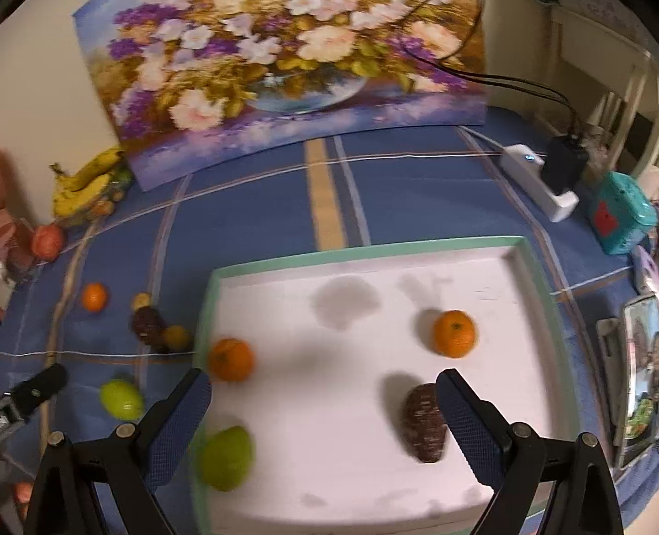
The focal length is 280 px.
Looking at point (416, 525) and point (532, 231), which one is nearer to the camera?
point (416, 525)

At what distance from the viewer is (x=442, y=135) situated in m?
0.361

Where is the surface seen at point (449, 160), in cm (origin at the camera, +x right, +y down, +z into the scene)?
(15.7, -14.3, 32.5)

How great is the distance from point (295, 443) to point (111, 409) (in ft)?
0.588

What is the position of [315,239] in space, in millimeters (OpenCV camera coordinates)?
(-14, -28, 273)

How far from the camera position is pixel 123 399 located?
18.0cm

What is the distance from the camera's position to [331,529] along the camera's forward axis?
13.5 centimetres

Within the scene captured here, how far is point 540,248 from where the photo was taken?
23.5 centimetres

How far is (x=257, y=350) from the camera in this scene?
0.221 m

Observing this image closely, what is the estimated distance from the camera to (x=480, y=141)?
348 mm

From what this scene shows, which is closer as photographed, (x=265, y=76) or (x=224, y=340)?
(x=224, y=340)

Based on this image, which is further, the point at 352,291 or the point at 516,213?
the point at 516,213

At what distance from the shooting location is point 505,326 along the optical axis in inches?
7.93

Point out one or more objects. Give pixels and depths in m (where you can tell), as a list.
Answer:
- phone (640, 367)
- power strip (537, 180): 0.260 m
- green fruit (225, 458): 0.148 m
- white tray (368, 252): 0.234 m
- dark fruit (424, 428): 0.148 m
- teal box (621, 219)

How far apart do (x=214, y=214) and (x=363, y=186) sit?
0.181 m

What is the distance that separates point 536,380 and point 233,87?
478mm

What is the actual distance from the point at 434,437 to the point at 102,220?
0.581 m

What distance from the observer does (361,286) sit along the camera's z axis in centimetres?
24.2
